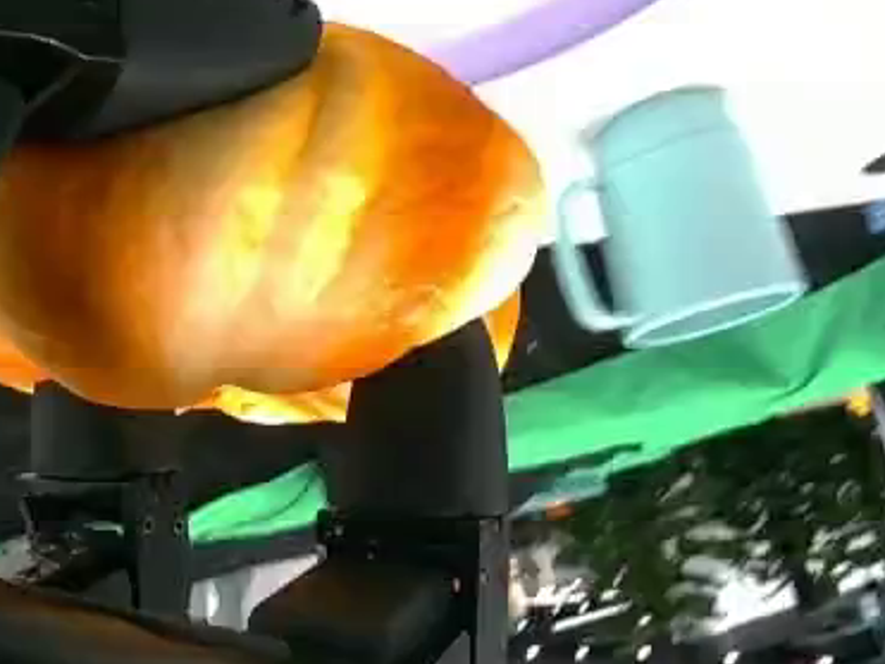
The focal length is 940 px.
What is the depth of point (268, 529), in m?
0.91
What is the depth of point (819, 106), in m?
0.45
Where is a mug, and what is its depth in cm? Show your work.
Pixel: (702, 263)
Endpoints: (557, 276), (760, 181)
Size in pixels = √((760 - 557)² + (276 - 181)²) = 224 px
Real size ≈ 9.6 cm
Distance = focal length × real size / size in pixels = 940 × 9.6 / 224 = 40.3 cm
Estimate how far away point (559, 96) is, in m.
0.38
